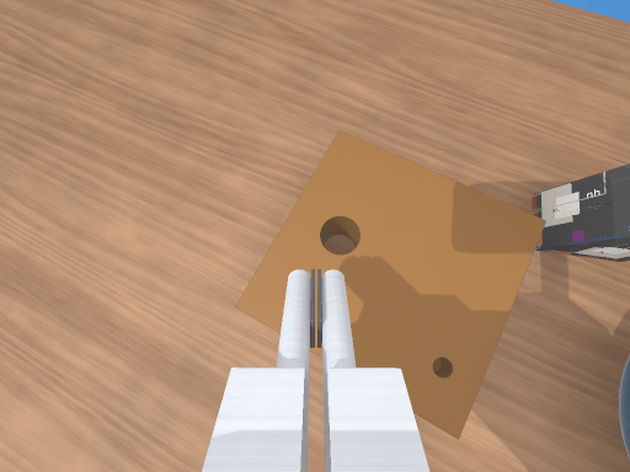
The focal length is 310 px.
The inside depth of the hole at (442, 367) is 2 centimeters.
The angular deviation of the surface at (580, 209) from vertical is 22°.
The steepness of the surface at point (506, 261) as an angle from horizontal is 0°.
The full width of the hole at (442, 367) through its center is 1 centimeter.
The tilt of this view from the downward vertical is 15°.
